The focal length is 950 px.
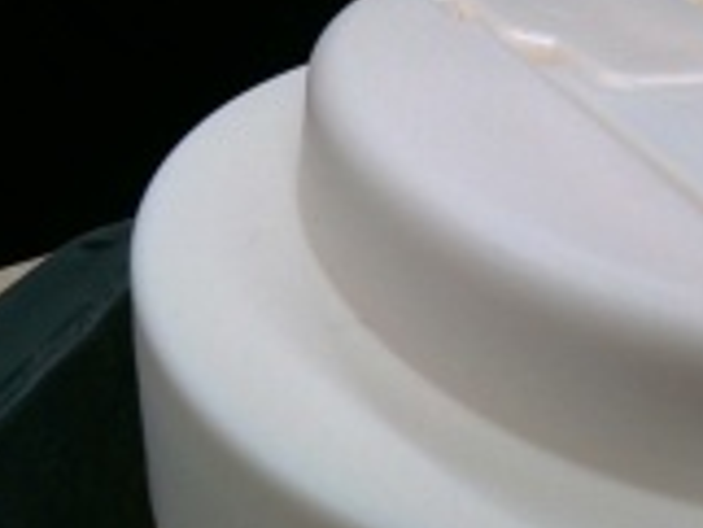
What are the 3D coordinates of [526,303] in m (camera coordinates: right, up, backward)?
(0.010, -0.002, -0.056)

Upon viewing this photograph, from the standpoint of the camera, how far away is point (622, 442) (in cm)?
5.5

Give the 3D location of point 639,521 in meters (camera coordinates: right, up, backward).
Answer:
(0.016, -0.015, -0.054)

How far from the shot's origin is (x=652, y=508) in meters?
0.054

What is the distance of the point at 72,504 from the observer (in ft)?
0.254

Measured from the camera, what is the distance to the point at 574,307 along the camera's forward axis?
55 mm

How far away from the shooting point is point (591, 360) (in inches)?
2.16

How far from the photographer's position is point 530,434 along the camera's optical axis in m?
0.058

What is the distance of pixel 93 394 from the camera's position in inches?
3.08

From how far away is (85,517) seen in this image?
0.079 m

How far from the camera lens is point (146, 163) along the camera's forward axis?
1342 mm

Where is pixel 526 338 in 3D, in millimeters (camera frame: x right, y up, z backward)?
(11, -4, -57)
